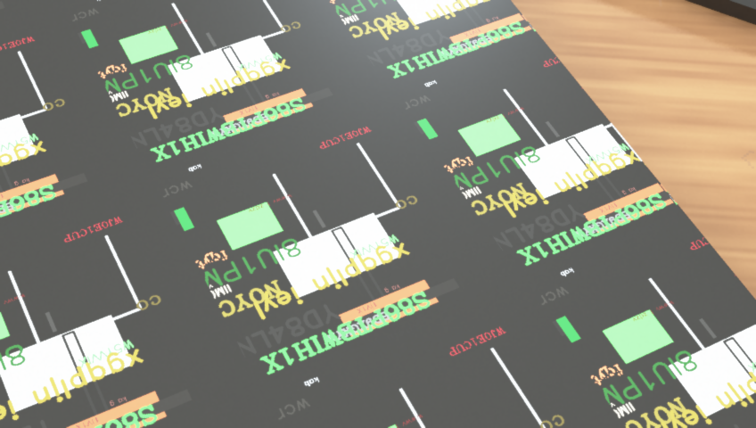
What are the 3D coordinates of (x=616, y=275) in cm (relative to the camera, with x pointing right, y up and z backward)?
(5.3, -1.4, -27.1)

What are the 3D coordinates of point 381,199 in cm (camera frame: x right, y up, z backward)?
(0.1, 0.3, -28.1)

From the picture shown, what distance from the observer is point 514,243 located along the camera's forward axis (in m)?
0.275

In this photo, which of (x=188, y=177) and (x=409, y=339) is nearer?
(x=409, y=339)

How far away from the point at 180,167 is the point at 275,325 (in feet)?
0.159

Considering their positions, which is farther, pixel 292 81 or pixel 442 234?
pixel 292 81

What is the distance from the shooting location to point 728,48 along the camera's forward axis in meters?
0.335

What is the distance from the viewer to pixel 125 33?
0.309 m

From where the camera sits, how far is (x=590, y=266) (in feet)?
0.893

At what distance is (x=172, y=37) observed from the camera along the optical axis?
0.309 metres

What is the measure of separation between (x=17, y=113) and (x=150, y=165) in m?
0.036

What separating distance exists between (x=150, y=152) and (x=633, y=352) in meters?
0.119

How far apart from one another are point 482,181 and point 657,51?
0.079 meters

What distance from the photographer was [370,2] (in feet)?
1.049

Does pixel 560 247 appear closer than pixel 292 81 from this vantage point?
Yes

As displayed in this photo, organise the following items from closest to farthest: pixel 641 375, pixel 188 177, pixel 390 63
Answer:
1. pixel 641 375
2. pixel 188 177
3. pixel 390 63

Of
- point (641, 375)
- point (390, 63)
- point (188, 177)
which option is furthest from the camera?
point (390, 63)

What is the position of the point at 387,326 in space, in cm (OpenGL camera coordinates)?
(0.2, -2.4, -26.0)

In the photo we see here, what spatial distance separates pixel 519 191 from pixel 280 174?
5.5 cm

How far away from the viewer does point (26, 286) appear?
0.861 ft

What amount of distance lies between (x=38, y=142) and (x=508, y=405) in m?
0.125

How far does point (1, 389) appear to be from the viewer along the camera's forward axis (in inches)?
9.74

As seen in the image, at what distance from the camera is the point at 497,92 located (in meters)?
0.302
